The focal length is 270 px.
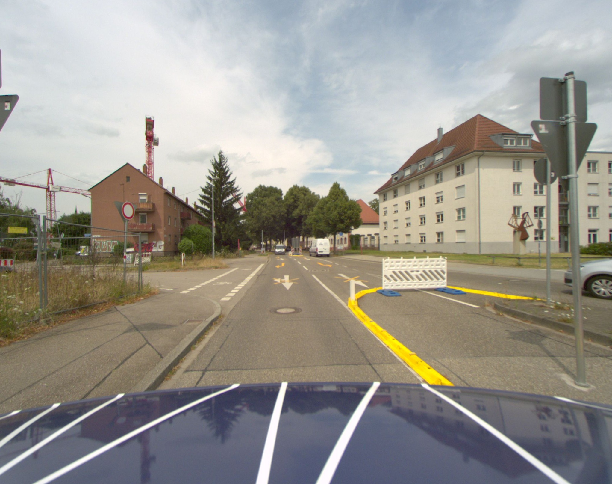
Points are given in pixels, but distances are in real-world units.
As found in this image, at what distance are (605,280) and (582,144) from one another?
704cm

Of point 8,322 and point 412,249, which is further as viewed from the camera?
point 412,249

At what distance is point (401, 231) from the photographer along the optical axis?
4765cm

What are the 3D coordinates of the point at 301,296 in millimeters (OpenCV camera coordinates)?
(-204, 1809, 8999)

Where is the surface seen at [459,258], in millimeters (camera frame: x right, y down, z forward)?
(14076, 1552, 26540)

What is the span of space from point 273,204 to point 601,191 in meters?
51.0

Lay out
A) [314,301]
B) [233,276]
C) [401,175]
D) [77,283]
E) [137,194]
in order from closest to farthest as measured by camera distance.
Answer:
[77,283] → [314,301] → [233,276] → [137,194] → [401,175]

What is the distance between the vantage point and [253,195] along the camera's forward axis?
72446 mm

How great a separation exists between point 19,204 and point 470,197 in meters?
68.3

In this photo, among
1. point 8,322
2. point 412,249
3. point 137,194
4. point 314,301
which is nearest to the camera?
point 8,322

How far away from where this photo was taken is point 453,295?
28.0ft

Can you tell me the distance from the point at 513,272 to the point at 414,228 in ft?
94.6

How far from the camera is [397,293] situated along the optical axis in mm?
9208

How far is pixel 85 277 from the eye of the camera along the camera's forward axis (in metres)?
5.94

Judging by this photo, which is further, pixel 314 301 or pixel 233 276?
pixel 233 276

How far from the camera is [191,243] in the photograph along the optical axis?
36531mm

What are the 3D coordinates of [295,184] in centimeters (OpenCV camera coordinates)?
(-299, -1503, 7210)

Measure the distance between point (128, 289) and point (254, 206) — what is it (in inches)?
2528

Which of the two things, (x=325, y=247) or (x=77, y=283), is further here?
(x=325, y=247)

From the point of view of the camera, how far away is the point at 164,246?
119 feet

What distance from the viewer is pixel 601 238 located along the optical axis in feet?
118

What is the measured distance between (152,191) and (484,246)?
42044 millimetres

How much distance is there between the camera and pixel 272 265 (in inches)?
860
